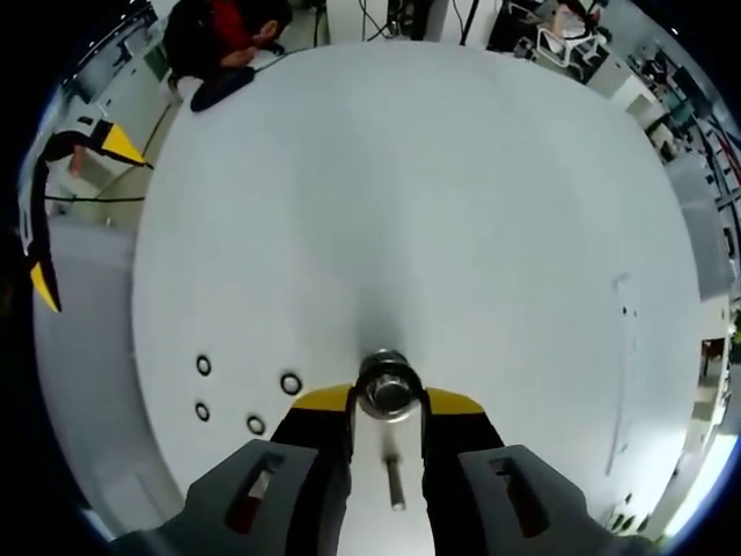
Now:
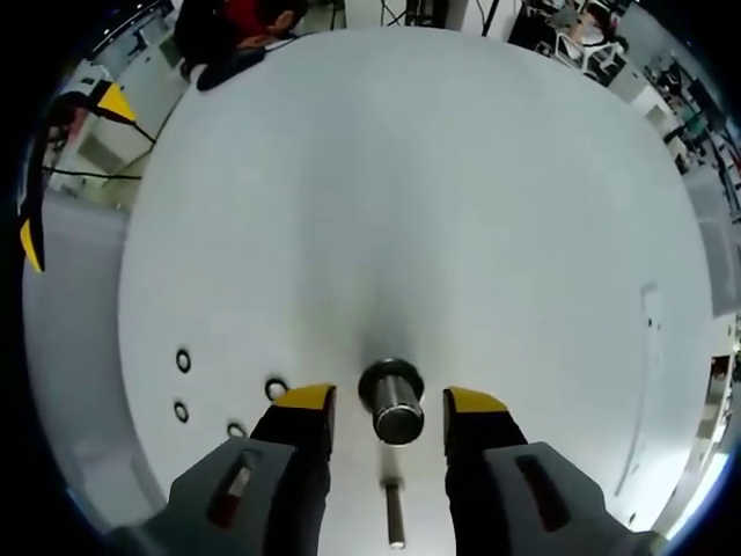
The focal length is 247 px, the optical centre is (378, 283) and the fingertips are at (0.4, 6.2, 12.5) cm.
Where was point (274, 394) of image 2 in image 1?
[289, 386]
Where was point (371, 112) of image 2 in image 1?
[354, 131]
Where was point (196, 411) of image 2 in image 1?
[216, 410]
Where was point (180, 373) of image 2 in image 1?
[200, 376]
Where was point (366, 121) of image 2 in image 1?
[350, 139]
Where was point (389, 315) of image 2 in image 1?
[381, 315]
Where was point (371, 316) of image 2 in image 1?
[365, 317]
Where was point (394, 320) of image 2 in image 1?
[385, 319]
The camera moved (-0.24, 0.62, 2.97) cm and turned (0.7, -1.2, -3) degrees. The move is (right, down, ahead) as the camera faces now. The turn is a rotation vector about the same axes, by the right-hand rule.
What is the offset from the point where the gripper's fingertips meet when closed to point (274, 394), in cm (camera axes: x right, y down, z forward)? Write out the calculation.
Match in image 1: (289, 386)
Lens distortion: large, but it mostly cancels out here
Without the rotation = (289, 386) rotated by (-0.7, 1.2, 3) degrees = (289, 384)
Parallax in x = 289 - 274 = 15 px
Pixels from centre = 289 - 378 = -89 px
Depth = (focal length · move right - pixels from centre · move ahead) / parallax = (247 · (-0.24) - (-89) · 2.97) / 15 = (-59.28 - (-264.33)) / 15 = 205.05 / 15 = 13.7 cm
Right of the camera ≈ -6.7 cm
Down from the camera ≈ 7.1 cm
From the fingertips = (right, down, depth) - fingertips = (-6.7, 7.1, 13.7) - (0.4, 6.2, 12.5) = (-7.1, 0.9, 1.2) cm
Between the fingers? no
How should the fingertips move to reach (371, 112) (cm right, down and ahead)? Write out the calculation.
Match in image 1: (354, 131)
Lens distortion: too large to triangulate
Estimated depth ≈ 17.6 cm
Right of the camera ≈ -0.7 cm
Down from the camera ≈ -14.7 cm
From the fingertips = (right, down, depth) - fingertips = (-0.7, -14.7, 17.6) - (0.4, 6.2, 12.5) = (-1.1, -20.9, 5.1) cm
Between the fingers? no
